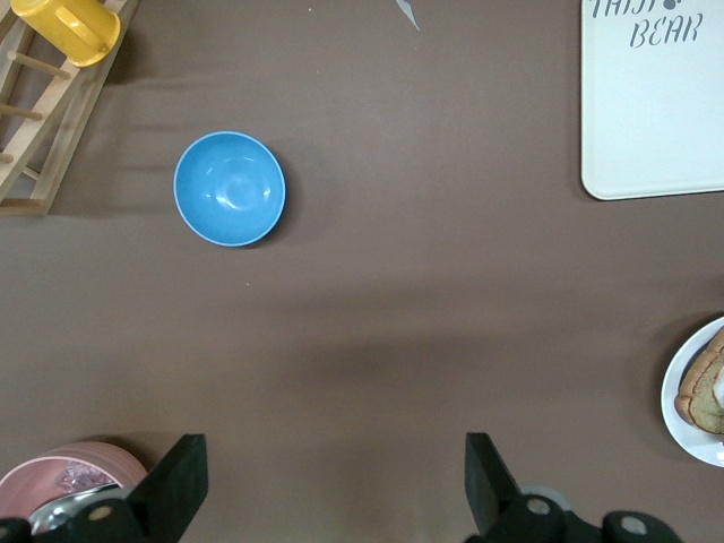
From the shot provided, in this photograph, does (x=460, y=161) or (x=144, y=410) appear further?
(x=144, y=410)

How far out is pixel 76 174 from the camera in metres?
0.573

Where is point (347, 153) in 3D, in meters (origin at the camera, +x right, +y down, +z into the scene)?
(-0.023, -0.157, 0.557)

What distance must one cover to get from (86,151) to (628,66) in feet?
2.264

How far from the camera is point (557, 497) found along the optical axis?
63.3cm

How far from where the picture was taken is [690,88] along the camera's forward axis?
528 mm

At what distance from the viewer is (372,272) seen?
0.584 meters

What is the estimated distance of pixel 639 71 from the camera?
0.527m

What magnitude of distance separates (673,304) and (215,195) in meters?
0.617

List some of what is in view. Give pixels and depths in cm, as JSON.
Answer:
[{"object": "pink bowl", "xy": [80, 474], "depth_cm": 61.4}]

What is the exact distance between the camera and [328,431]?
62.7 cm

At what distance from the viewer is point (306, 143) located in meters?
0.556

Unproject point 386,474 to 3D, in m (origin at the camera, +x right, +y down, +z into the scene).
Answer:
(0.030, 0.289, 0.636)

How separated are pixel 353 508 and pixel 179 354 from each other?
0.341 m

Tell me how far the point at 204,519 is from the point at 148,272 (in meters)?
0.386

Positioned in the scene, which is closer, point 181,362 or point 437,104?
point 437,104

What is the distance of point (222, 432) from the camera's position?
63.4 cm

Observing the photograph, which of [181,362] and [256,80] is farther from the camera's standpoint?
[181,362]
